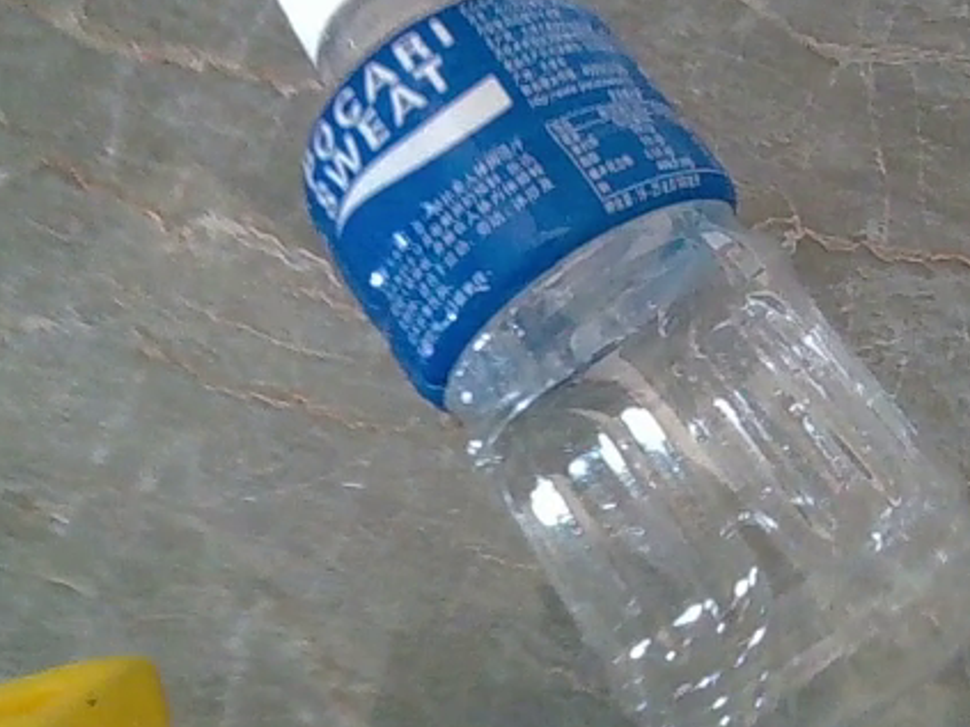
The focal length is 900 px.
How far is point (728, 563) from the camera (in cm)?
12.1
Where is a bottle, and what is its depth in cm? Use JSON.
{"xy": [739, 521], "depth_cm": 12.1}
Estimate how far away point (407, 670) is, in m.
0.173
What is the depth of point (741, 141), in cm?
19.7
